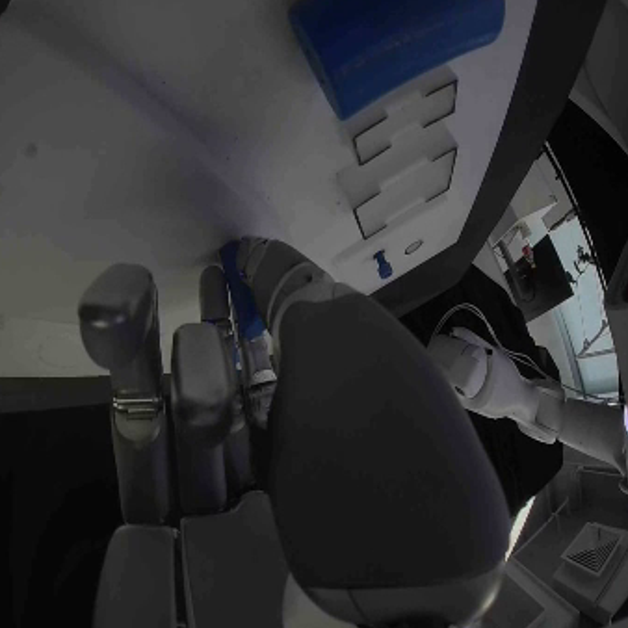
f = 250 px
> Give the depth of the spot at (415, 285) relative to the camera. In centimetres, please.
45.9
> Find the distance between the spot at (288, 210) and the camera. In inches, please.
5.5
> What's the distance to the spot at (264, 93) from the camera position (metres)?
0.079
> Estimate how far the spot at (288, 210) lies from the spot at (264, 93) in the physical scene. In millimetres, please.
64
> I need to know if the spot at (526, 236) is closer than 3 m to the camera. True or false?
true
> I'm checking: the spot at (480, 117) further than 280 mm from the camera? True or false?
false
